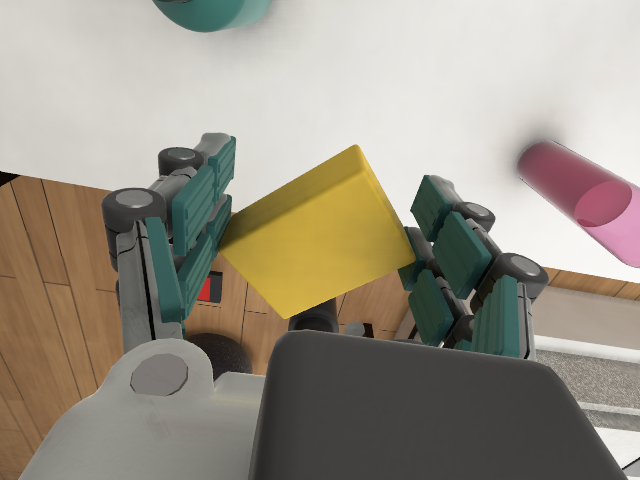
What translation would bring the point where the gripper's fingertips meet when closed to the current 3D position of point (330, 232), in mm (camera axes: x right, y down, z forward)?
(3, 7, -13)

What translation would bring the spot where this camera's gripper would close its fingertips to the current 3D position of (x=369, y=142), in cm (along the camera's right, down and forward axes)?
(4.6, -8.4, 17.5)

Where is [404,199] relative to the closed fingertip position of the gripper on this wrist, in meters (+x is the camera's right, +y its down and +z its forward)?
(0.088, -0.033, 0.209)

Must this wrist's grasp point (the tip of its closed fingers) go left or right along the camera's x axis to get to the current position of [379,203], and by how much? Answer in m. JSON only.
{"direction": "right", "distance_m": 0.022}

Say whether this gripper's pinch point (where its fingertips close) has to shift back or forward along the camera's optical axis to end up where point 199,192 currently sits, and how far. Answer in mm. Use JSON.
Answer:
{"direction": "back", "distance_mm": 46}

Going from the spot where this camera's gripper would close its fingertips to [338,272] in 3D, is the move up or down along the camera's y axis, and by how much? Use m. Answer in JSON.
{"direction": "down", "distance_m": 0.024}

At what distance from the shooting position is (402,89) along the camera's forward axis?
0.977 feet

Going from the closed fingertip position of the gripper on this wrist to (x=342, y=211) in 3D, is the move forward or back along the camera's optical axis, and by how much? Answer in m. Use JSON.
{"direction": "back", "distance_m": 0.019}

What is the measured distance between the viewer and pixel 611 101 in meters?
0.30

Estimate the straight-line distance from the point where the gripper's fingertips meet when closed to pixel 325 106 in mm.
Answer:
191

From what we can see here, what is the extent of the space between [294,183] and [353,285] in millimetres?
52

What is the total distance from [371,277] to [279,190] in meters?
0.06

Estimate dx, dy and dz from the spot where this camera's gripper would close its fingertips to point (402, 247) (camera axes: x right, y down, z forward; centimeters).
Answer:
(3.3, 1.3, -0.9)

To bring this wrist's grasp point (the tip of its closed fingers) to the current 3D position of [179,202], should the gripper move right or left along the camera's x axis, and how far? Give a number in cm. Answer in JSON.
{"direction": "left", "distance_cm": 4.0}

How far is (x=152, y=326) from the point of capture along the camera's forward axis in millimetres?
64

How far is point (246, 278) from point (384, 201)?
68 mm

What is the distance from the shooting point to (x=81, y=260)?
167.7 centimetres

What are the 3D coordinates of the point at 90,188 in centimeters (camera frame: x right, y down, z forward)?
(-99.1, -22.2, 146.0)

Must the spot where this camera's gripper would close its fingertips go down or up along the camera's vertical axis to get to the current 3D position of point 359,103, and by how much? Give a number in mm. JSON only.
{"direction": "up", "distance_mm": 113}

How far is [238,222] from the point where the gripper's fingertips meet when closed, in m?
0.04
